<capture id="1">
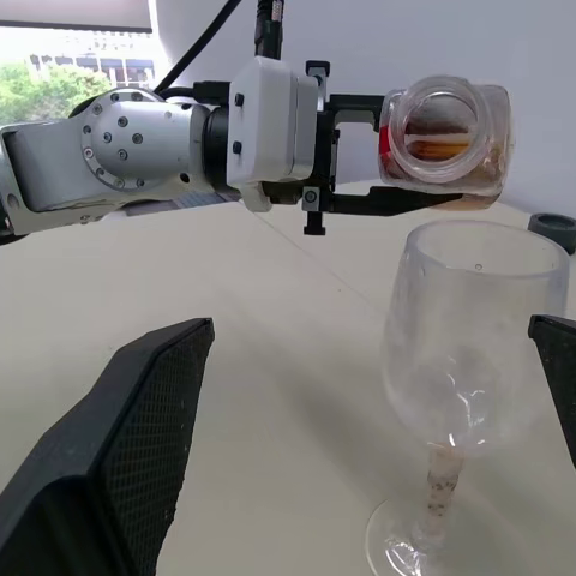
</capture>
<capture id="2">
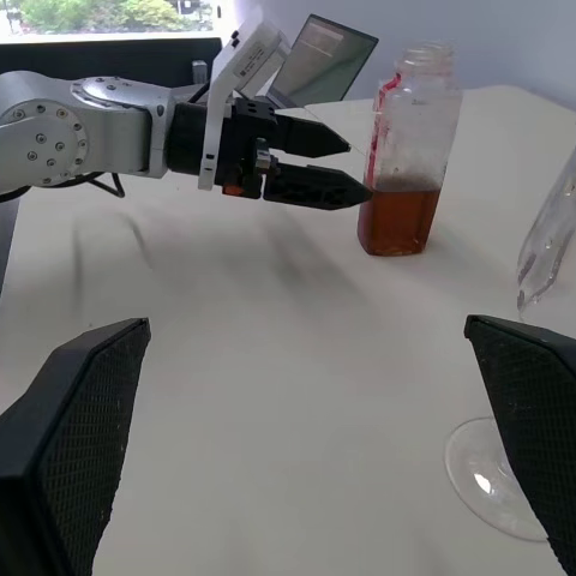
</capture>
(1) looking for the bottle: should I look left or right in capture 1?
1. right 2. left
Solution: 1. right
